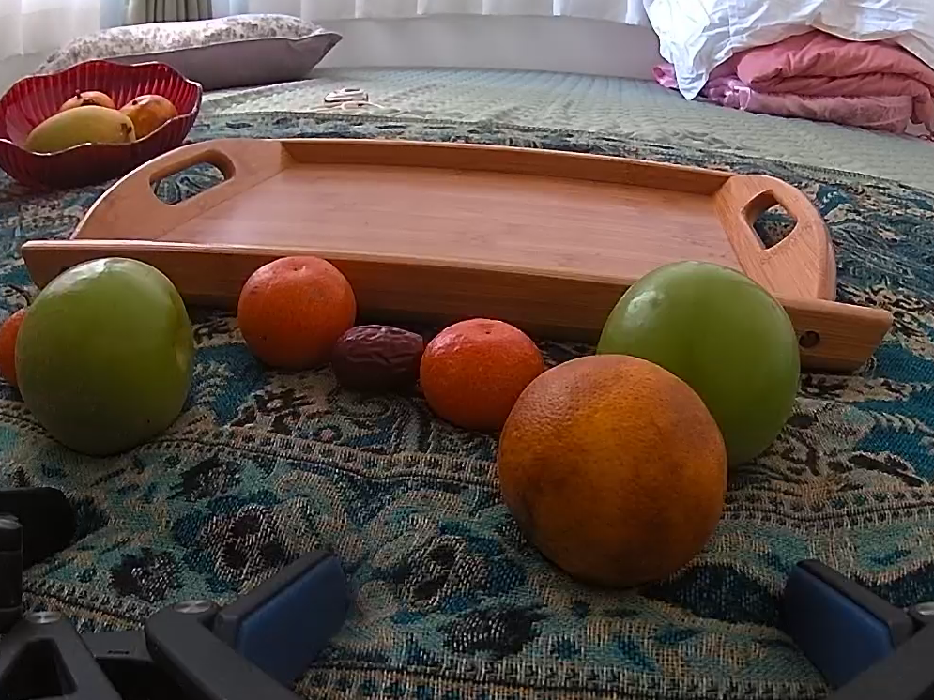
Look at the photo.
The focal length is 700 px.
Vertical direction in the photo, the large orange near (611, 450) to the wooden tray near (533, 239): up.
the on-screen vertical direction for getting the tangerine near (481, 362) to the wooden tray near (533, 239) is up
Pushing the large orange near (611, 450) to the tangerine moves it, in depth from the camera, farther
